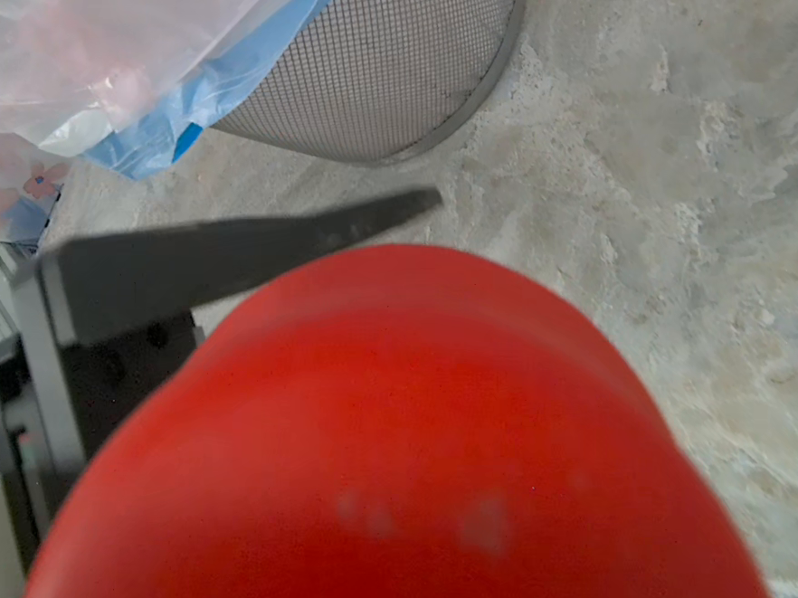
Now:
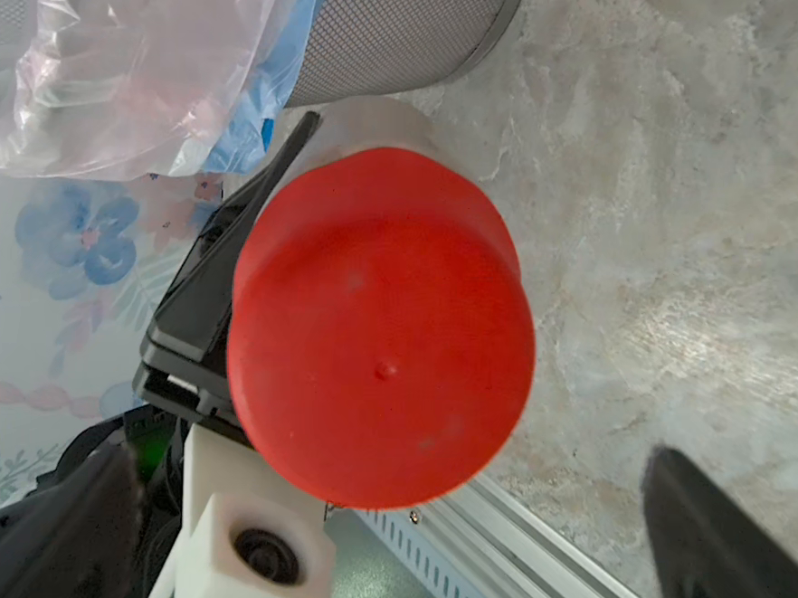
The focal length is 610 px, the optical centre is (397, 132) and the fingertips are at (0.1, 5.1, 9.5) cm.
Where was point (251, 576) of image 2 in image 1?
out of view
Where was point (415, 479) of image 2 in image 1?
out of view
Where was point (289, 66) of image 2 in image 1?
[246, 75]
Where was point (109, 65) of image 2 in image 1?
out of view
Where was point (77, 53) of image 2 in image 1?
out of view
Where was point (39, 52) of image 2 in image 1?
out of view
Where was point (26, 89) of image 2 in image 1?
out of view
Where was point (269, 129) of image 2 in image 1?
[189, 138]
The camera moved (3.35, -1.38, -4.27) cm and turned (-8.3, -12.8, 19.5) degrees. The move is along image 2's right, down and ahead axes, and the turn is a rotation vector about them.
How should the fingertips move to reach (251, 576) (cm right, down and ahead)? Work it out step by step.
Same point in image 1: out of view, so can't triangulate
Depth ≈ 13.4 cm
Right of the camera ≈ -3.2 cm
Down from the camera ≈ 9.1 cm
From the fingertips = (right, down, depth) - fingertips = (-3.2, 9.1, 13.4) - (0.1, 5.1, 9.5) = (-3.3, 4.0, 3.9) cm
Is that point where the fingertips would close? no
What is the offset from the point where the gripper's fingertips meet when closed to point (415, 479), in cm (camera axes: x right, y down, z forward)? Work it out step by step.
Same point in image 1: out of view, so can't triangulate
Depth ≈ 12.0 cm
Right of the camera ≈ 0.4 cm
Down from the camera ≈ 6.4 cm
From the fingertips = (right, down, depth) - fingertips = (0.4, 6.4, 12.0) - (0.1, 5.1, 9.5) = (0.3, 1.3, 2.5) cm
Is that point where the fingertips would close? no
